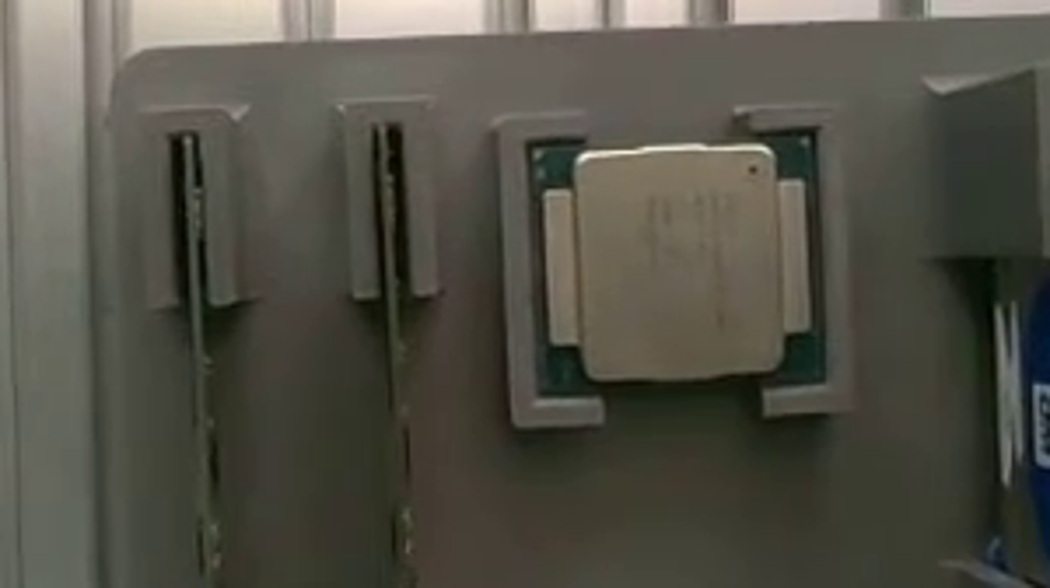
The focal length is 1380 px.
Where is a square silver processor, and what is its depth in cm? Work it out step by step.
Pixel: (673, 218)
Opposite edges: (674, 147), (685, 381)
Size in pixels = √((685 − 674)² + (381 − 147)²) = 234 px
Real size ≈ 4.3 cm
Distance from the camera = focal length × real size / size in pixels = 1380 × 4.3 / 234 = 25.4 cm
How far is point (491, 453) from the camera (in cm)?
26.6
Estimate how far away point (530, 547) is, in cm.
26.7
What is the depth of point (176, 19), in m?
0.27
